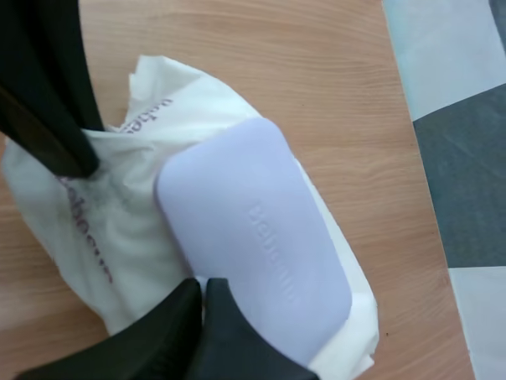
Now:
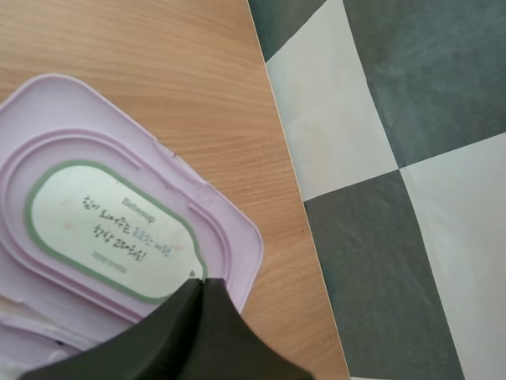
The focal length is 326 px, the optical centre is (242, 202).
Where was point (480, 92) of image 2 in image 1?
out of view
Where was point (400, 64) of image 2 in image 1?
out of view
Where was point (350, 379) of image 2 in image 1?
[448, 269]
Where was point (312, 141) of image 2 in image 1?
[425, 66]
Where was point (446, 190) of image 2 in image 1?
out of view
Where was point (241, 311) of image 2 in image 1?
[364, 194]
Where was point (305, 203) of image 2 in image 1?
[414, 122]
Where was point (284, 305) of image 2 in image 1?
[395, 199]
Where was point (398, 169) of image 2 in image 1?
out of view
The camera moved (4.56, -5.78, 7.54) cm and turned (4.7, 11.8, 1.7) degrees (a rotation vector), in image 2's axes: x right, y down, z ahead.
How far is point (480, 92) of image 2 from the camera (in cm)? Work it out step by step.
Same point in image 1: out of view, so can't triangulate
Depth by eye ≈ 19.7 cm
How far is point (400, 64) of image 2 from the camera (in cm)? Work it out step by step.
Same point in image 1: out of view, so can't triangulate
Depth by eye ≈ 23.1 cm
